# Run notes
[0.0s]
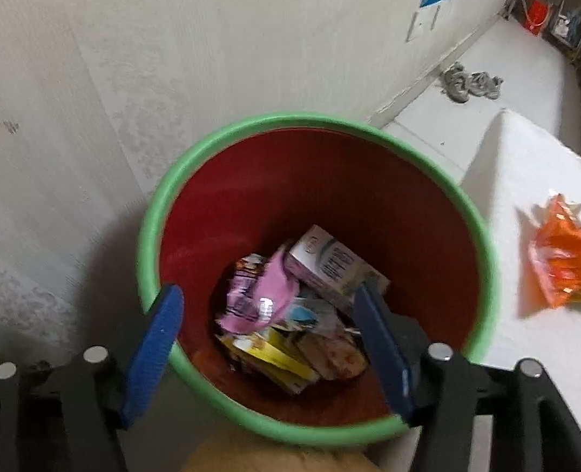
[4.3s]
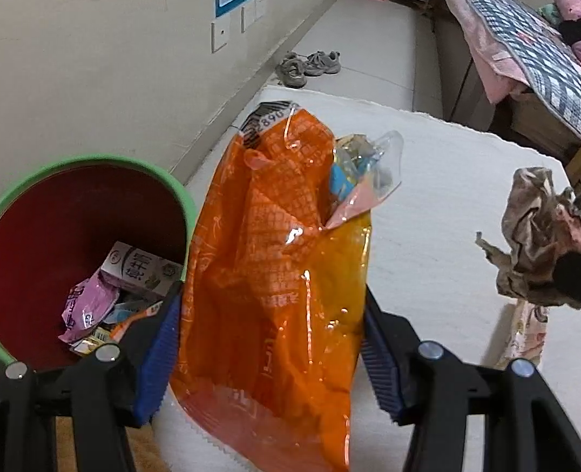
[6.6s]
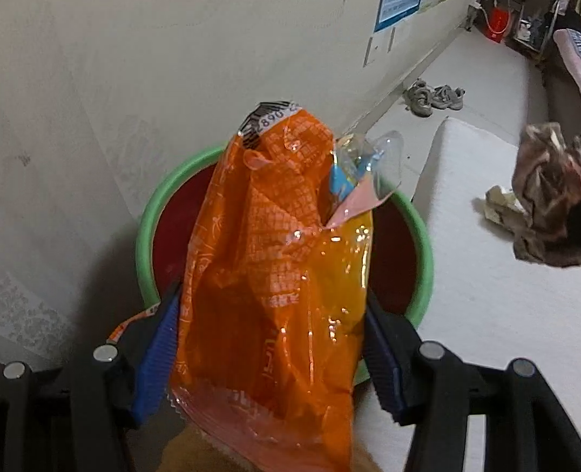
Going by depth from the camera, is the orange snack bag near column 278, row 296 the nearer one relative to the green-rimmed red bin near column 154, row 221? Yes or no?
Yes.
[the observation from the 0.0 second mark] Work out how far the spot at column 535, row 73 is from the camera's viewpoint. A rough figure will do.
Approx. 1.28 m.
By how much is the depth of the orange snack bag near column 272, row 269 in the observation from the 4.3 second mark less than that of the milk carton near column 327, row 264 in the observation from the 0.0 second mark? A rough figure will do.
0.27 m.
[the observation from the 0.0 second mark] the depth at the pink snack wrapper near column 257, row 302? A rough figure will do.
Approx. 0.32 m.
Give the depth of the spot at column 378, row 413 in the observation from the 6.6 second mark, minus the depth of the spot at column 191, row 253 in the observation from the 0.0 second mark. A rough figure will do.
-0.05 m.
